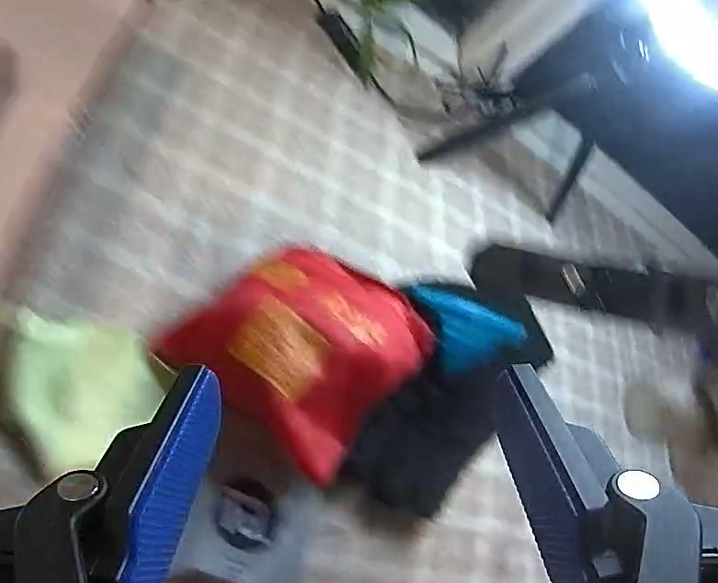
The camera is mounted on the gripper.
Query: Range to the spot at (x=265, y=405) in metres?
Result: 0.247
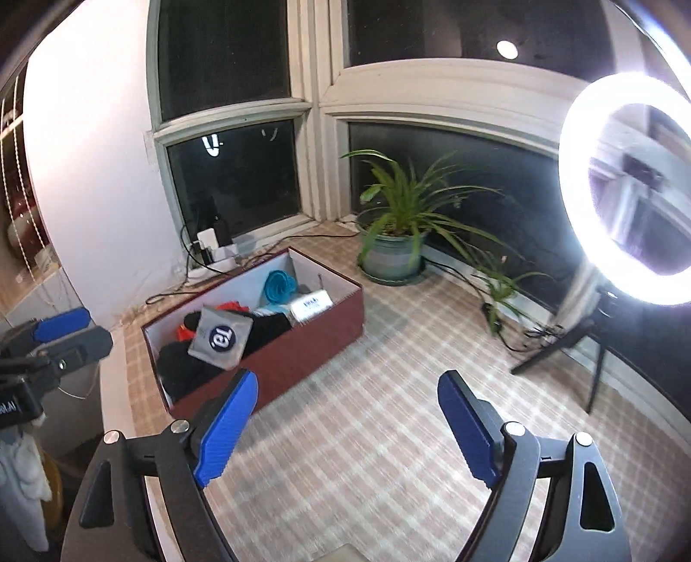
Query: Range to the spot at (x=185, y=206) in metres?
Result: 0.564
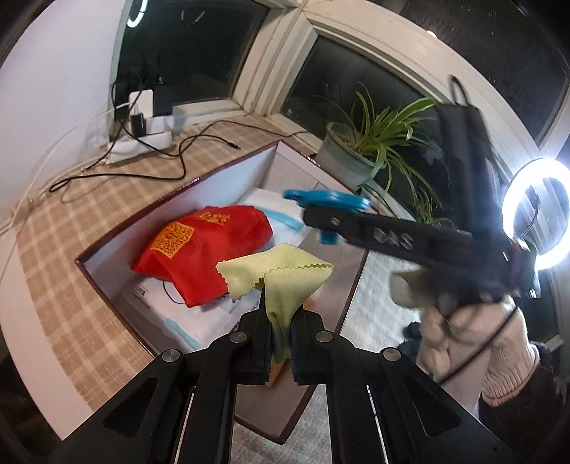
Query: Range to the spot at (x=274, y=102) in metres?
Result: 0.556
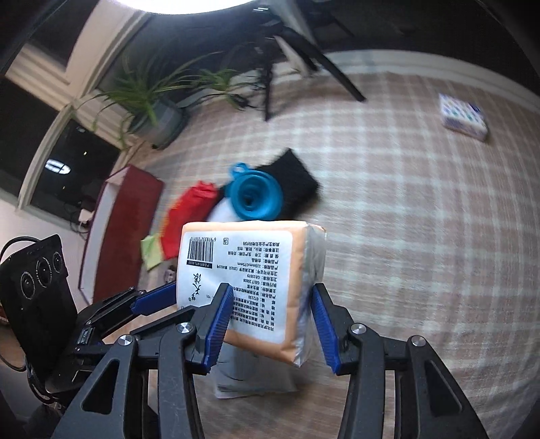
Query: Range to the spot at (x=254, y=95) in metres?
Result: 0.374
